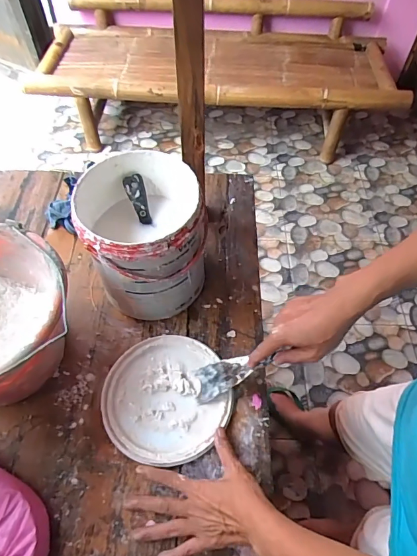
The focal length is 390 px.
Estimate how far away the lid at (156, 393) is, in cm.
55.4
